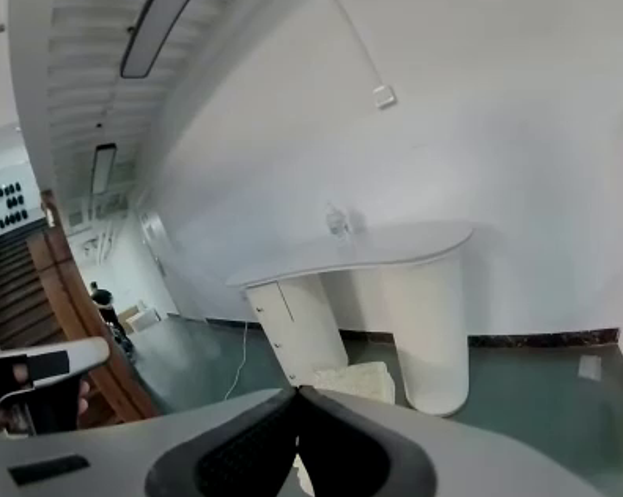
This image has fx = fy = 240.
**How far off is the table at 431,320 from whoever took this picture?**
27.2 in

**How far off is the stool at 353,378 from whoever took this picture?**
27.3 in

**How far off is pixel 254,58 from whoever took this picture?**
48.7 in

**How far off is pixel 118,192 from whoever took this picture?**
112.2 in

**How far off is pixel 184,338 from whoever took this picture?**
101.1 in

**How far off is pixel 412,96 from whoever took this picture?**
35.3 in

